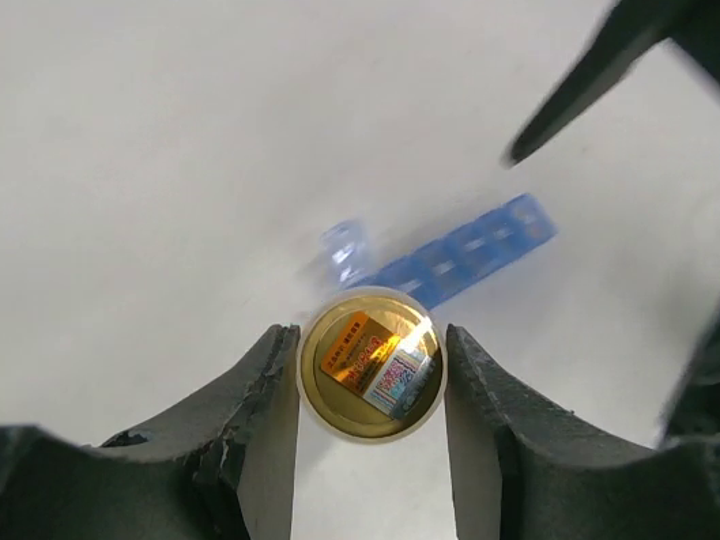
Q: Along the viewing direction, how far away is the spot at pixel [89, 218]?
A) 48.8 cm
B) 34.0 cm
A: B
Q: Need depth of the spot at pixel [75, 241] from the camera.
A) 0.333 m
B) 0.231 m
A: A
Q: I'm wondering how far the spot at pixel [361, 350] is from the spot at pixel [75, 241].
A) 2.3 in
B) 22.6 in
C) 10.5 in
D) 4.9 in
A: C
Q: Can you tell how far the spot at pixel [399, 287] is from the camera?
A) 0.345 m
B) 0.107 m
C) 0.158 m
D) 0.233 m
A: A
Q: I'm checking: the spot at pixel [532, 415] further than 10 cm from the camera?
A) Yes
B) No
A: B
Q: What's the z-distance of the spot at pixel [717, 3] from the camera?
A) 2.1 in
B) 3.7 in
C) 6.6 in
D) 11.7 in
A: C
